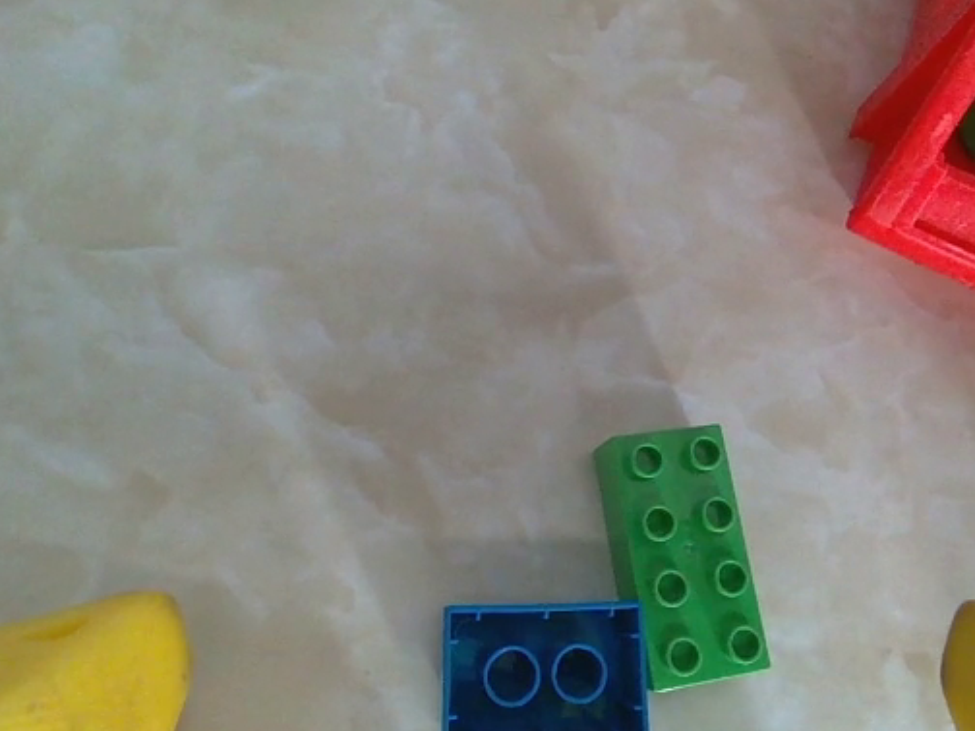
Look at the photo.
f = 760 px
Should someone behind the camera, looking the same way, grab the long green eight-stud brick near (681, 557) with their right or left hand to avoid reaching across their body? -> right
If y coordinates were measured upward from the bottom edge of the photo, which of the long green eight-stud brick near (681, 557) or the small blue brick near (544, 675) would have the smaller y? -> the small blue brick
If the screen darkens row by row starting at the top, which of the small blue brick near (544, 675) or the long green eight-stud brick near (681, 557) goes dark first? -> the long green eight-stud brick
